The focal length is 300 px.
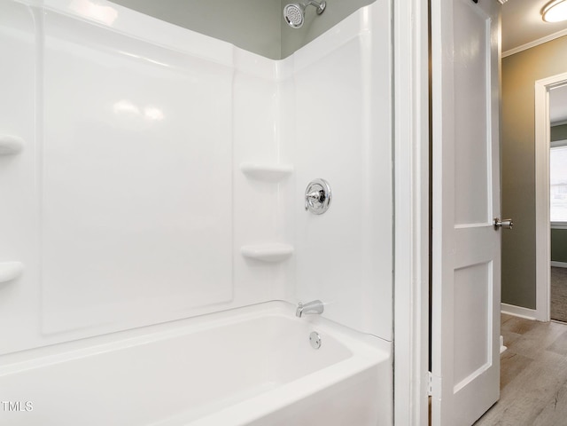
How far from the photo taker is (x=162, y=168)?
1.46 metres

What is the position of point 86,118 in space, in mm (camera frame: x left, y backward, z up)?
(842, -1281, 403)

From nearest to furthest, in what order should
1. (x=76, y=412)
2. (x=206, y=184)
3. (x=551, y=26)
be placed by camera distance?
(x=76, y=412), (x=206, y=184), (x=551, y=26)

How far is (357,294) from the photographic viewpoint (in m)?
1.36

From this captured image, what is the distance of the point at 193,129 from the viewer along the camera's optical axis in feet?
5.05

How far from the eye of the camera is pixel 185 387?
143 centimetres

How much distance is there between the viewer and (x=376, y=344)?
4.17ft

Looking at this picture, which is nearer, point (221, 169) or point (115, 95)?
point (115, 95)

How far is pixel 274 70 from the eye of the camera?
72.4 inches

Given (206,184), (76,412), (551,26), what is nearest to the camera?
(76,412)

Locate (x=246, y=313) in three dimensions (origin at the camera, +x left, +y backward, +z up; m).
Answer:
(0.21, -1.70, -0.57)

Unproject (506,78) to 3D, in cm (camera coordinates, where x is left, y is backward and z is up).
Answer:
(-213, -287, 129)

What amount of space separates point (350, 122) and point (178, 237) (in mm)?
1007

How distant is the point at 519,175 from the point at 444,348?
2397mm

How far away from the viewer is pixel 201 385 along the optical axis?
4.83 feet

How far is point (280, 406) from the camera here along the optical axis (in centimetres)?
89

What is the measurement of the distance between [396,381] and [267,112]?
153cm

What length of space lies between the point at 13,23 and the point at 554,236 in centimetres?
729

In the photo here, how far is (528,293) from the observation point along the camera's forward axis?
2.78 meters

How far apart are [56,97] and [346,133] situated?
4.09 ft

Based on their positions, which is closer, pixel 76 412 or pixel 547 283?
pixel 76 412

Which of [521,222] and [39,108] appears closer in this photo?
[39,108]

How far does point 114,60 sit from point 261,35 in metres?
0.89
